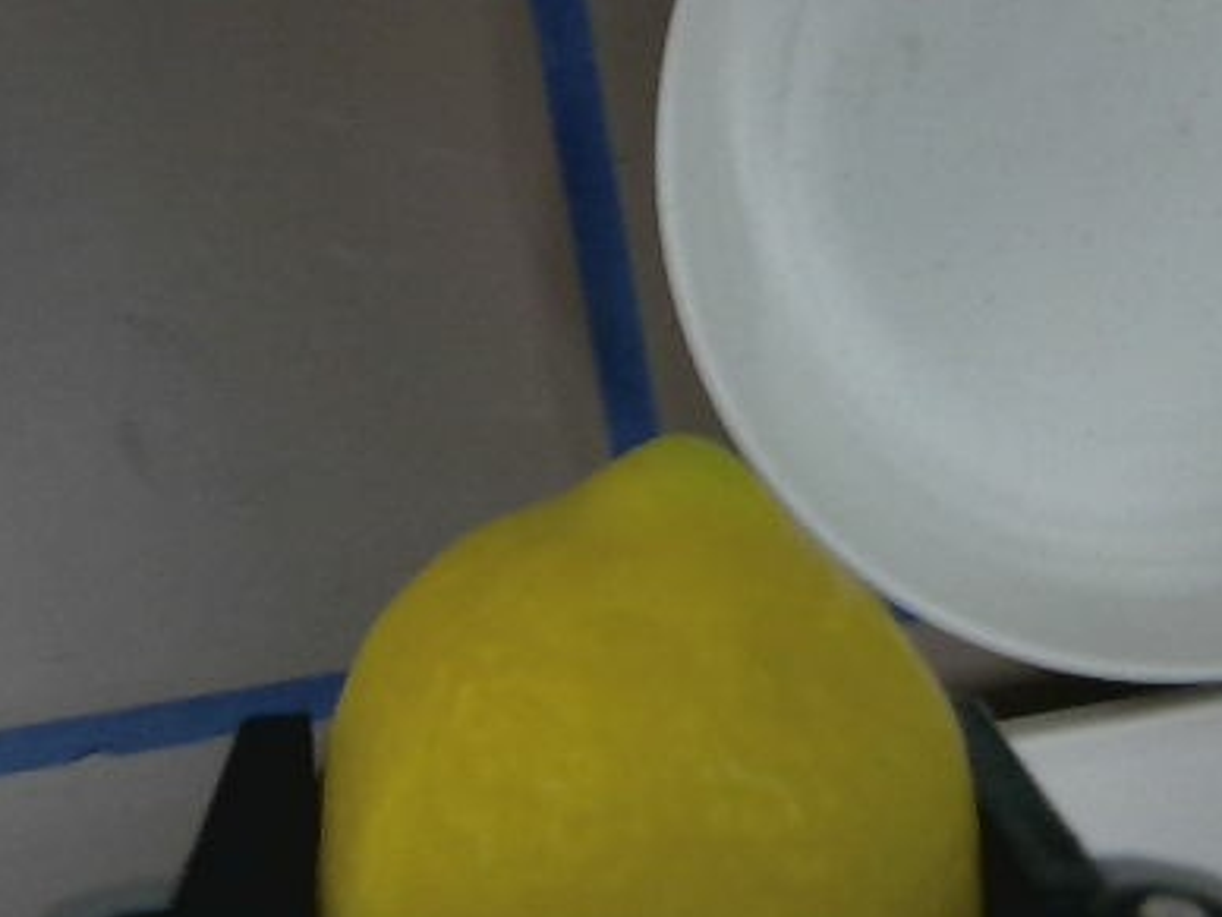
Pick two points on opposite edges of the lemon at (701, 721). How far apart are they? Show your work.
Physical span: about 5.4 cm
Endpoints: (335, 721), (955, 721)
Apparent span = 955 - 335 = 620 px
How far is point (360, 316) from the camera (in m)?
0.27
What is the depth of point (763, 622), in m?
0.12
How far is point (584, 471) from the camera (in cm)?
28.0
